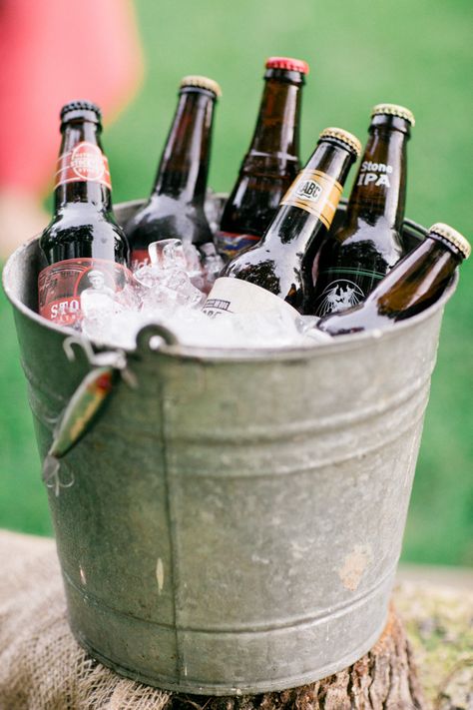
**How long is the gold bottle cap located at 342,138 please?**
29 mm

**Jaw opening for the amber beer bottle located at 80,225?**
52 mm

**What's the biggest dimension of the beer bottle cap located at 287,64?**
32 mm

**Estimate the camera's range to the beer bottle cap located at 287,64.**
874 mm

